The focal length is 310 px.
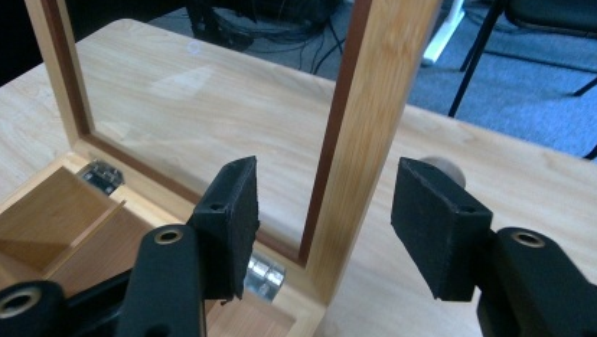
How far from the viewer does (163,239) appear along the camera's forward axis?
0.067m

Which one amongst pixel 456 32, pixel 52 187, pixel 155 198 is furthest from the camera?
pixel 456 32

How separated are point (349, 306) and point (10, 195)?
0.256m

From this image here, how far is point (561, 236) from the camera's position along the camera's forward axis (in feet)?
0.839

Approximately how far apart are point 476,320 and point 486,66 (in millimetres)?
1370

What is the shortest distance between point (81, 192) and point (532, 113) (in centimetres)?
137.5

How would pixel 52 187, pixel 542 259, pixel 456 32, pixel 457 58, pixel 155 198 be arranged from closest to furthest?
1. pixel 542 259
2. pixel 155 198
3. pixel 52 187
4. pixel 457 58
5. pixel 456 32

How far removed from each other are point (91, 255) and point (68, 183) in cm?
7.3

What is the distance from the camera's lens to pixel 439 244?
3.03 inches

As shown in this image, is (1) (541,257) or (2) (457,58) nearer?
(1) (541,257)

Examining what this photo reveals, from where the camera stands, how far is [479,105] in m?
1.173

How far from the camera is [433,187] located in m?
0.081

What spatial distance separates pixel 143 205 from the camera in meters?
0.207

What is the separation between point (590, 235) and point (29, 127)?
578 millimetres

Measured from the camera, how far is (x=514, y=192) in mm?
283

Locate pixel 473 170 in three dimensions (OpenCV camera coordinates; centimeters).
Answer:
(16.7, 0.2, 29.9)

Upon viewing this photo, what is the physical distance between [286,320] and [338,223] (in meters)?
0.077

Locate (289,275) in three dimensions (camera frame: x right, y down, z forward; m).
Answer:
(-0.005, 0.058, 0.170)

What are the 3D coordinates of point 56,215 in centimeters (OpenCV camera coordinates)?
(-19.0, 3.7, 24.3)

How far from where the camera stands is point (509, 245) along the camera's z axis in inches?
2.53

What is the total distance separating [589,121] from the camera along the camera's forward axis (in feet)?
3.614

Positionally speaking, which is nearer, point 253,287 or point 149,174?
point 253,287

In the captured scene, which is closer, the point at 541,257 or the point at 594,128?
the point at 541,257
